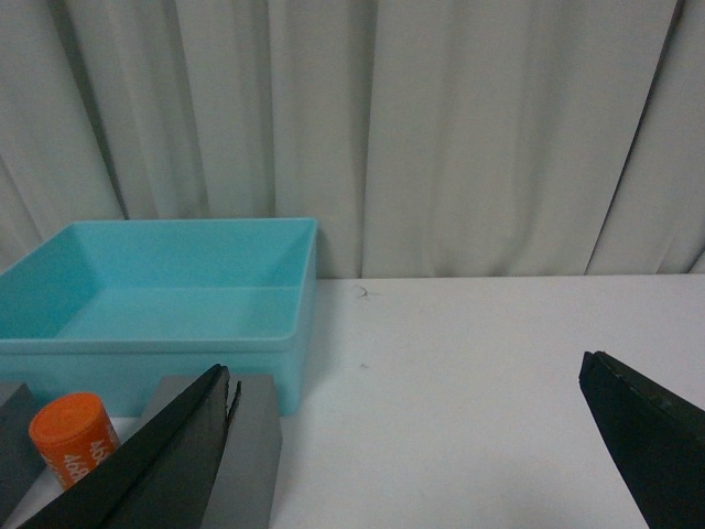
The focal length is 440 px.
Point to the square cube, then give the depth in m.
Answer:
(252, 440), 0.295 m

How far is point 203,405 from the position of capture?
0.278ft

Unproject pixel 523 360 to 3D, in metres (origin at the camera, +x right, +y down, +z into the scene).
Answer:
(0.189, 0.101, 0.484)

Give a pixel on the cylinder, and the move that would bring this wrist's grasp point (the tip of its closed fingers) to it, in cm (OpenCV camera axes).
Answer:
(74, 438), offset (-20.4, 9.6, 20.5)

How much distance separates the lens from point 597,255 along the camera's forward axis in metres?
0.609

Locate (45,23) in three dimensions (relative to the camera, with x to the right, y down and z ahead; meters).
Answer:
(-0.319, -0.255, 0.451)

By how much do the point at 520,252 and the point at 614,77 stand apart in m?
0.238

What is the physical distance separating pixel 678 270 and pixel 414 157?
0.434m

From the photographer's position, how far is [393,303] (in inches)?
22.57

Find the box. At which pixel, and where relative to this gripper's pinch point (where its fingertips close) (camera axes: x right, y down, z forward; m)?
(154, 369), offset (-0.179, 0.064, 0.276)

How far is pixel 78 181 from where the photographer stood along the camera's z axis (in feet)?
1.772

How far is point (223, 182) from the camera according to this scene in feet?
1.779

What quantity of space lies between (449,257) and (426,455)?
0.306 meters

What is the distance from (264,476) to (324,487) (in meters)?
0.063

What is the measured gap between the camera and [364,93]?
489mm

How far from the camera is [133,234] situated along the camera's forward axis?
22.33 inches

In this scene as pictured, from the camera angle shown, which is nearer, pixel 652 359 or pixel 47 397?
pixel 47 397

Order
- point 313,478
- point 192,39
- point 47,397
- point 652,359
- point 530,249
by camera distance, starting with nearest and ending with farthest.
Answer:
point 313,478
point 47,397
point 192,39
point 652,359
point 530,249

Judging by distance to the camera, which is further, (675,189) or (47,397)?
(675,189)

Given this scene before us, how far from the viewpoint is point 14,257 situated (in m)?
0.617
